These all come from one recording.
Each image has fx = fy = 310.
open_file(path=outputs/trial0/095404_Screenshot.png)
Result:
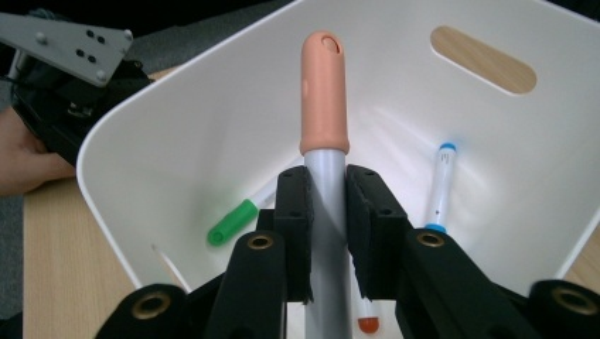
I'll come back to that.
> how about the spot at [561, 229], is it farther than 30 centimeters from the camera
No.
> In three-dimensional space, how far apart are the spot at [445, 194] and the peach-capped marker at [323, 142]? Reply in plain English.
Roughly 20.6 centimeters.
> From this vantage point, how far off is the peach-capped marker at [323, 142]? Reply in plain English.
Approximately 9.6 centimeters.
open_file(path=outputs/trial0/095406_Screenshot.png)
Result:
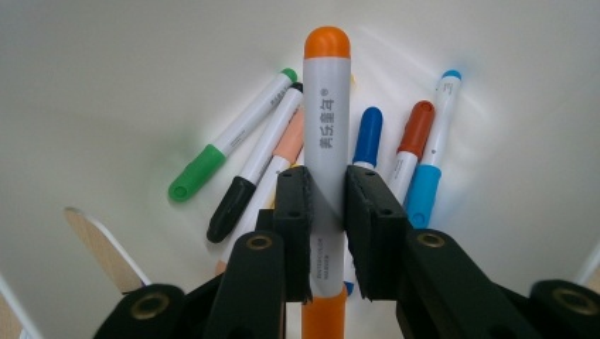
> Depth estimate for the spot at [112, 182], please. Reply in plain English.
The depth is 17.3 centimeters.
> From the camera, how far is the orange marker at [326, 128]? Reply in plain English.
9.9 centimeters from the camera.
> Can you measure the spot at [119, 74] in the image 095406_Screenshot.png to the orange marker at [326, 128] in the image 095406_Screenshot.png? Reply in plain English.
About 11.8 centimeters.
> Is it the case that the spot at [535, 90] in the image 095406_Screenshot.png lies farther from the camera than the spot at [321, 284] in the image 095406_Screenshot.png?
Yes.
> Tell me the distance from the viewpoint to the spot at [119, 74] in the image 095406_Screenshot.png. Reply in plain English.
Roughly 15.3 centimeters.
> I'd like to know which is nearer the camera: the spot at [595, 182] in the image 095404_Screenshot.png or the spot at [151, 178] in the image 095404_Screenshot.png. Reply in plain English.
Looks like the spot at [595, 182] in the image 095404_Screenshot.png.
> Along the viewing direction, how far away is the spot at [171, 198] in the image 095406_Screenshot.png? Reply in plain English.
Close to 21.4 centimeters.
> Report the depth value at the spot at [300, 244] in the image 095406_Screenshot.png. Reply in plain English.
7.4 centimeters.
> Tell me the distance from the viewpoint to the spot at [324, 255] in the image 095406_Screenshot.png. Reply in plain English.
10.2 centimeters, roughly.
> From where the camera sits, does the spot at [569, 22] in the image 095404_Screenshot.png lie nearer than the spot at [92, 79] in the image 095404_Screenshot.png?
Yes.
